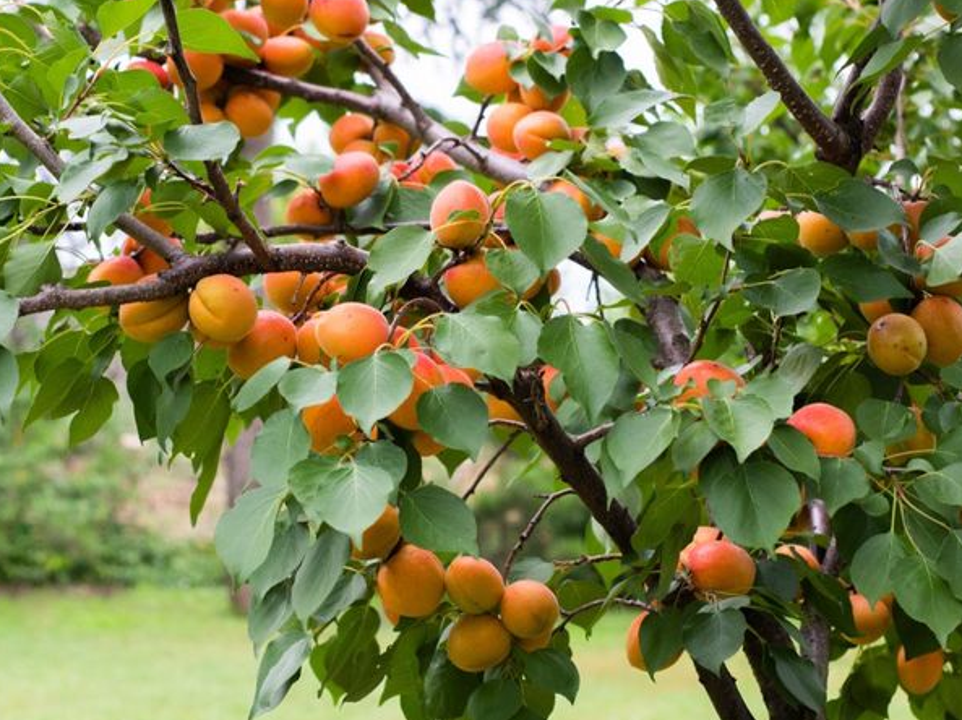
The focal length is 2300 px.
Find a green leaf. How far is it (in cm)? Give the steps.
Position in the image: (750, 498)
Edges: (703, 464), (787, 526)
Size in the image = sqrt((787 - 703)**2 + (526 - 464)**2) = 104 px
Actual size ~ 6.5 cm
Depth = focal length * actual size / size in the image = 2300 * 6.5 / 104 = 143.8 cm
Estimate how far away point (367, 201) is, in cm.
172.3
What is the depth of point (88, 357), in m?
1.677
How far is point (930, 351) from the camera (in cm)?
160.8
